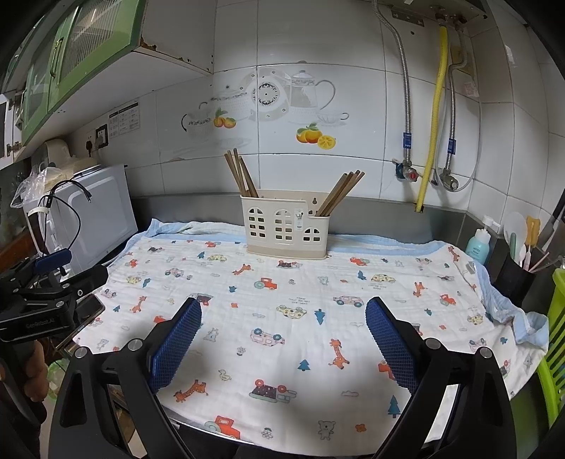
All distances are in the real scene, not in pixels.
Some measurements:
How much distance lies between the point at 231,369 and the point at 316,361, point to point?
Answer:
12.0 cm.
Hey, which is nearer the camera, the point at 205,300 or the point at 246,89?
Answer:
The point at 205,300.
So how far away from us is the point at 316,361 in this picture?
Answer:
27.0 cm.
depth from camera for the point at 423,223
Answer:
53.1 cm.
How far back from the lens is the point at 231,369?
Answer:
25.8 cm.
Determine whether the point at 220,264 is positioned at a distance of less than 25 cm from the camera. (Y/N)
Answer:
N.
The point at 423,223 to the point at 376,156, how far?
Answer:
23.7 cm.
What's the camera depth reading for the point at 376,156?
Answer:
49.8 cm.
